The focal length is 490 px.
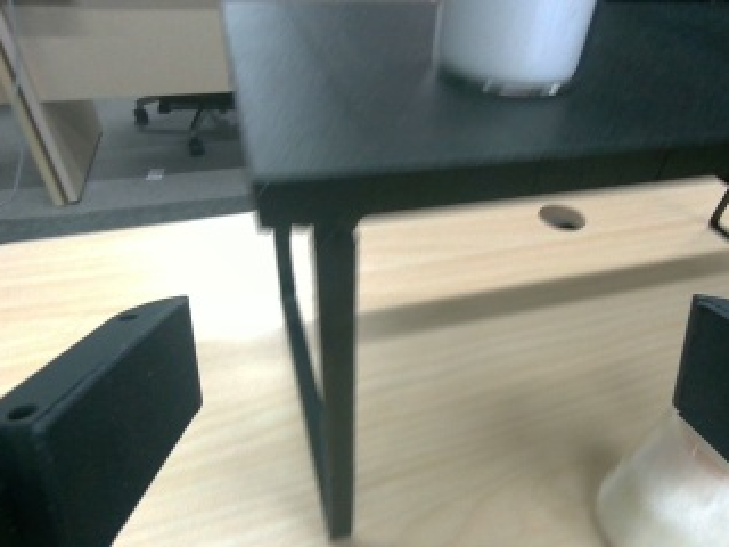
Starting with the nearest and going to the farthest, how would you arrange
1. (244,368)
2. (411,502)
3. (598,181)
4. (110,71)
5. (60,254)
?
(598,181) < (411,502) < (244,368) < (60,254) < (110,71)

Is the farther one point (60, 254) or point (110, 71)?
point (110, 71)

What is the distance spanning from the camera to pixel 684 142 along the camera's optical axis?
0.171m

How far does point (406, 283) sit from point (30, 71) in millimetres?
1420

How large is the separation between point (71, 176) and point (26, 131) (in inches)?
7.48

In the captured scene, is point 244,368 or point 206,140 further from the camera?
point 206,140

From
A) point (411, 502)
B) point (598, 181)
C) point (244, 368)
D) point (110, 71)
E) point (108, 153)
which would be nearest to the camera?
point (598, 181)

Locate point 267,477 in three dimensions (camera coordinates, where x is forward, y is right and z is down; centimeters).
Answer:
(29.0, -5.6, 11.9)

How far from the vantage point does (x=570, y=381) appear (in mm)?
352

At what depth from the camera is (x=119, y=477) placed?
0.226ft

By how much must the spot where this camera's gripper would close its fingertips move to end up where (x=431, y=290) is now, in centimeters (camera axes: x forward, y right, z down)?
(31.0, 4.1, 0.8)

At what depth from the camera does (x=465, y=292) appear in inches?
16.62

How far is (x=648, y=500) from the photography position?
0.760 ft

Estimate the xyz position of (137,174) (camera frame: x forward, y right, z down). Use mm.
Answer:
(1748, -783, -344)

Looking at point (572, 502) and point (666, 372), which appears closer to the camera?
point (572, 502)

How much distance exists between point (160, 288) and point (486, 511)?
0.976ft

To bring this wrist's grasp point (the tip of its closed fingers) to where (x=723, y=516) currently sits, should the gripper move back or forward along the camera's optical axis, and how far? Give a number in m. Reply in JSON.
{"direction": "forward", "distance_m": 0.096}

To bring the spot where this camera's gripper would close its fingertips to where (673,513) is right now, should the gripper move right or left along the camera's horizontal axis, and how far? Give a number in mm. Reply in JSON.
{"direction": "right", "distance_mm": 127}

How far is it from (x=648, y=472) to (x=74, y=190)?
5.756 feet

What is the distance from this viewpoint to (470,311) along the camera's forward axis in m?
0.404

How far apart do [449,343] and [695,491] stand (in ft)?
0.624

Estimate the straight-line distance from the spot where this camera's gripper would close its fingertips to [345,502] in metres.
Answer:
0.170

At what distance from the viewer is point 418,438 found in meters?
0.313

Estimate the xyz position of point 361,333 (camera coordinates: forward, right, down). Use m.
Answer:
(0.380, -0.002, 0.046)

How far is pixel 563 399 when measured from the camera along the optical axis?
1.112 feet

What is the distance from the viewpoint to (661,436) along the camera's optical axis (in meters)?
0.229

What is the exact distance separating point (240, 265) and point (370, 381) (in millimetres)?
168
